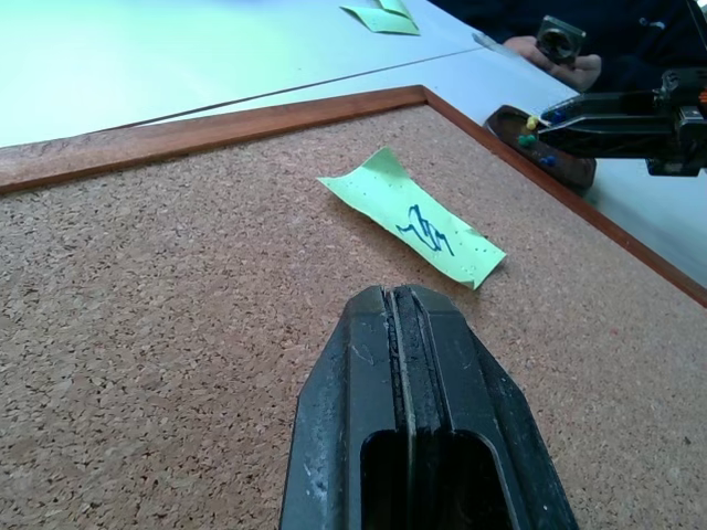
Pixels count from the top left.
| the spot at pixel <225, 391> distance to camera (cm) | 11 |
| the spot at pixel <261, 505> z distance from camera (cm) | 10 |
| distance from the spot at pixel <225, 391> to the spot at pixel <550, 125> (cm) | 28 |
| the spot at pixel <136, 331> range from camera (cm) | 11 |
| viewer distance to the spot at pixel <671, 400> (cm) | 18 |
